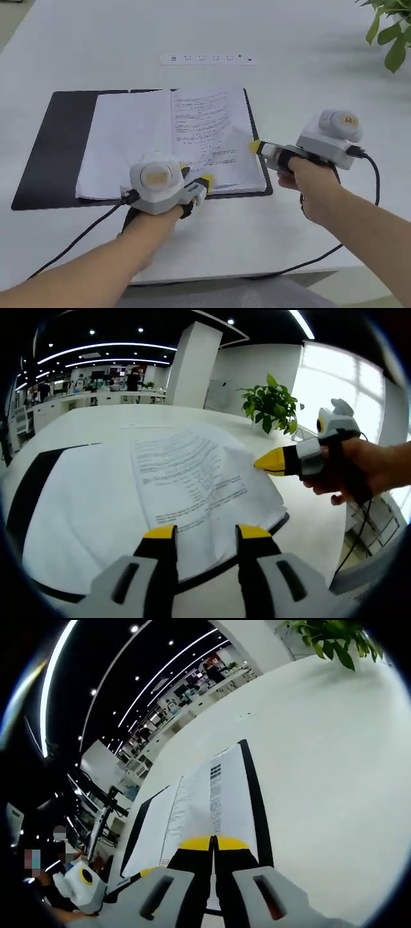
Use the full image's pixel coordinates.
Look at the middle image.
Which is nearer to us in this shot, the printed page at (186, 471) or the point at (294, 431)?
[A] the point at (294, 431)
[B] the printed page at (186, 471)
[B]
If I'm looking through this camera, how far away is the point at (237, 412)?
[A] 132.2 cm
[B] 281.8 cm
[B]
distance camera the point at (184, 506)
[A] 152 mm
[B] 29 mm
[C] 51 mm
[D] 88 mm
[A]
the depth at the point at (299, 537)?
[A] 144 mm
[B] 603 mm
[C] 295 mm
[A]
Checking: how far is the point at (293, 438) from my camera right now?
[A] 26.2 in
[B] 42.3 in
[B]
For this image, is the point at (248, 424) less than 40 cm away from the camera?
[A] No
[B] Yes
[A]
